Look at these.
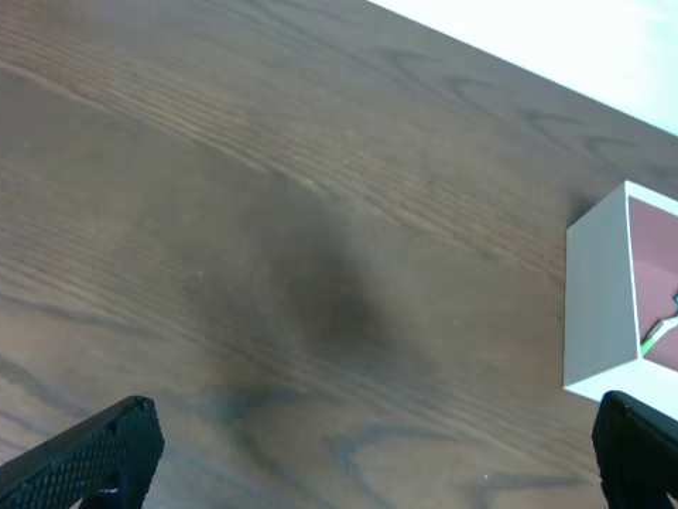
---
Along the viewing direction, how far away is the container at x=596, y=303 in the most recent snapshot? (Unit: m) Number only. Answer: 0.403
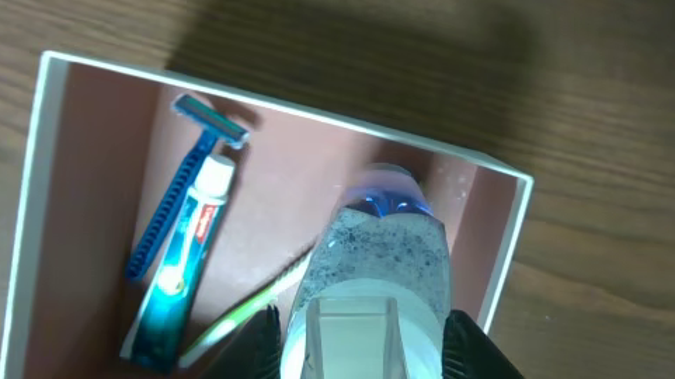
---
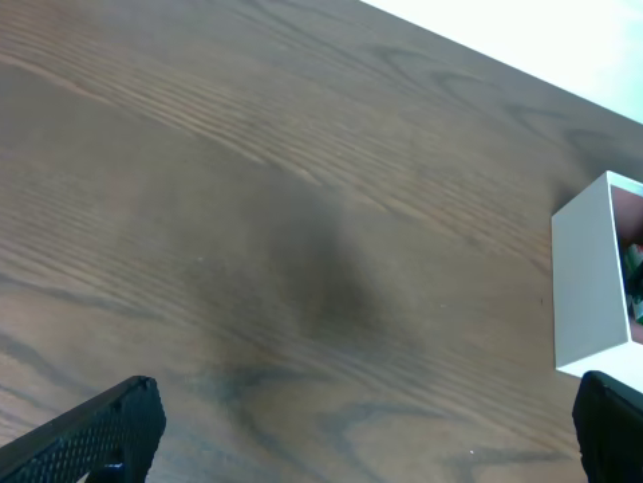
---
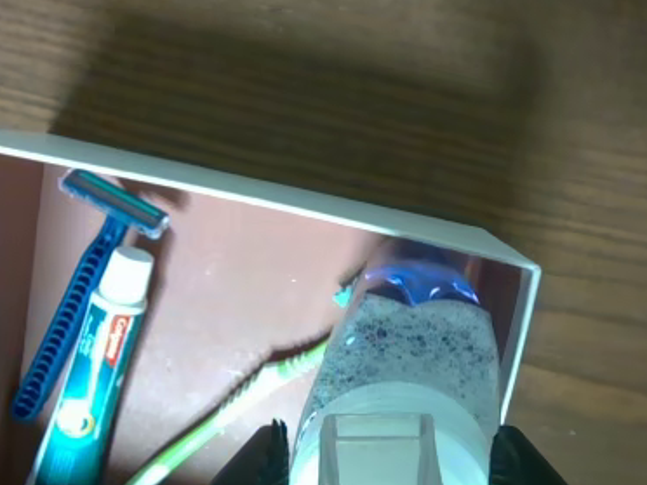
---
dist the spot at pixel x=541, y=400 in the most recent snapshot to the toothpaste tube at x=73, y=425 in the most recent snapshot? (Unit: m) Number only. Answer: 0.199
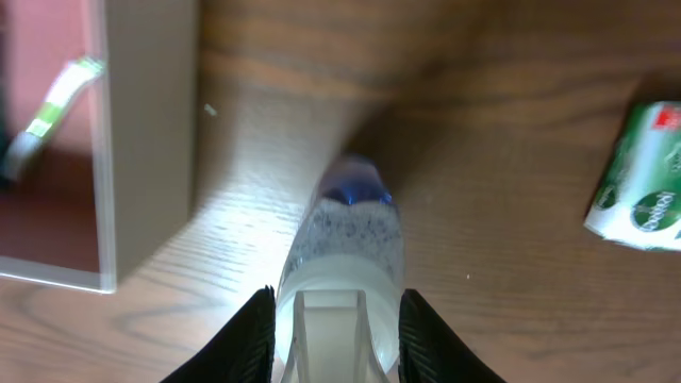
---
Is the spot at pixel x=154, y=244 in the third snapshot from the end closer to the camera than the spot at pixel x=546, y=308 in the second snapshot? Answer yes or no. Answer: no
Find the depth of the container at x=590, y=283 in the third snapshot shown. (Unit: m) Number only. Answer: 0.390
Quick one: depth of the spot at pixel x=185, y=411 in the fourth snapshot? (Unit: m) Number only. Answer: 0.254
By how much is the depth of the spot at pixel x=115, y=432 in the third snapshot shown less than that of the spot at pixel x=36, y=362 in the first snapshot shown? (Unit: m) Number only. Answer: 0.246
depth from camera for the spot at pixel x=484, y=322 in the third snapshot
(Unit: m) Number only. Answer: 0.411
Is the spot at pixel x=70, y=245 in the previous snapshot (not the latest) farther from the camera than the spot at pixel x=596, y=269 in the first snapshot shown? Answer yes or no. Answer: no
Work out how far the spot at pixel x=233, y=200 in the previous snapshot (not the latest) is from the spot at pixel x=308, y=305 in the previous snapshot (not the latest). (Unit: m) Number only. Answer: 0.053
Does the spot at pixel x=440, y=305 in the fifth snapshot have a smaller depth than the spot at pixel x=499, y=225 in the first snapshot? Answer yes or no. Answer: yes
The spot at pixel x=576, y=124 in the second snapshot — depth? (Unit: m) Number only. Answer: 0.237
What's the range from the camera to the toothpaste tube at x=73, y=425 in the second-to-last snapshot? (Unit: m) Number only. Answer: 0.240
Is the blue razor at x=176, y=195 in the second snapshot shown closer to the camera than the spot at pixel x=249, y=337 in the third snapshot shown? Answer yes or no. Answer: yes
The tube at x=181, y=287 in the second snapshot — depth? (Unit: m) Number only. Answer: 0.258
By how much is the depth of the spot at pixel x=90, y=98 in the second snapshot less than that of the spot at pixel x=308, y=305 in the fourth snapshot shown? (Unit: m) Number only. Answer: 0.044
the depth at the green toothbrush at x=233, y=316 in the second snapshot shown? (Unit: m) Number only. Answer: 0.273
